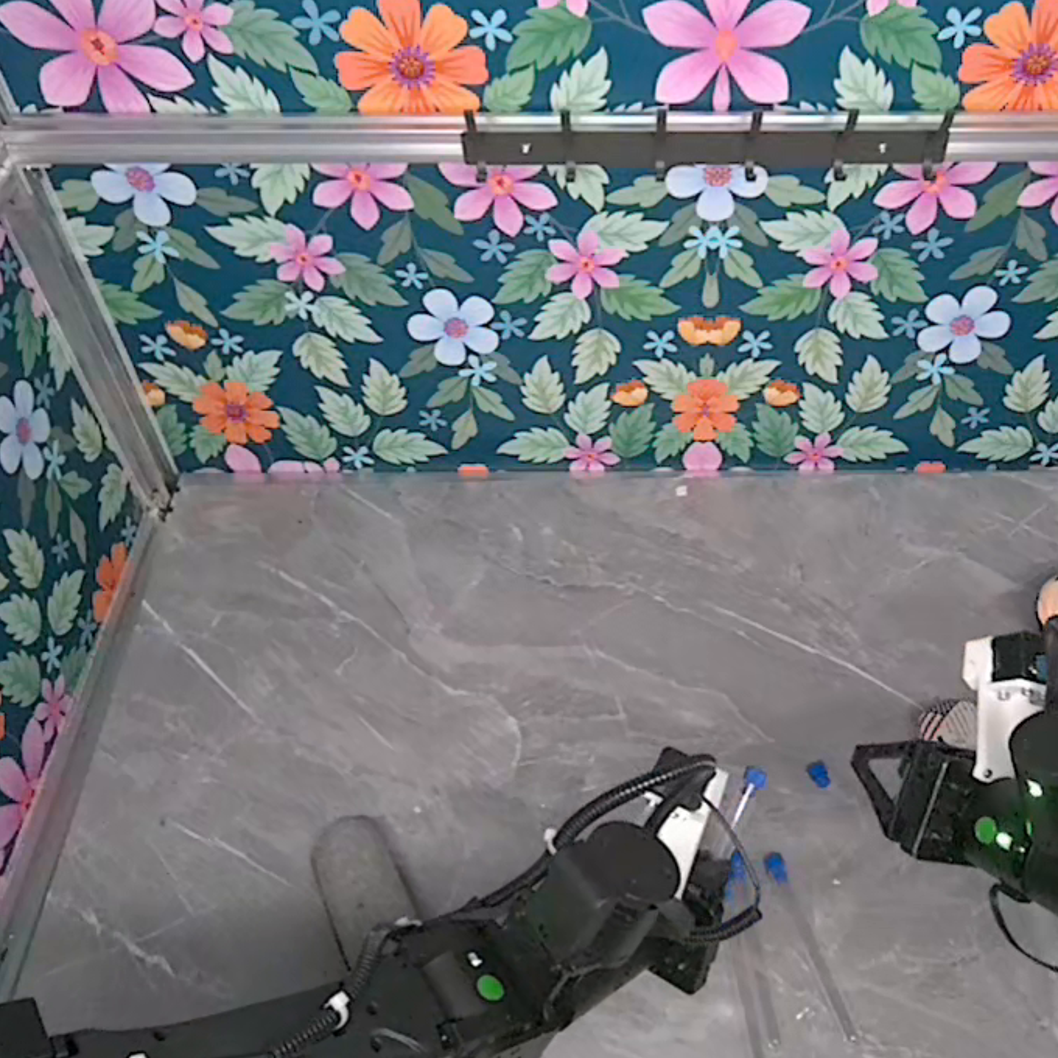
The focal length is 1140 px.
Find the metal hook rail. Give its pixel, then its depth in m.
(568, 148), 0.942 m
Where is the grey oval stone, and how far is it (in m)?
(361, 881), 0.910 m
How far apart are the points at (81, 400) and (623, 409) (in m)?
0.541
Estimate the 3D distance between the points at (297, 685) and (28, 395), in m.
0.361
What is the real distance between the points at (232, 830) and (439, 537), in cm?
35.6
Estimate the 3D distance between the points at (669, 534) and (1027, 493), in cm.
39.1
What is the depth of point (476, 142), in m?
0.932
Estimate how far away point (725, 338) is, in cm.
113.6
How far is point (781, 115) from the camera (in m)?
0.949
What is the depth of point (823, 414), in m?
1.202
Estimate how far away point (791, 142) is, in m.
0.942
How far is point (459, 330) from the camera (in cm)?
112.5
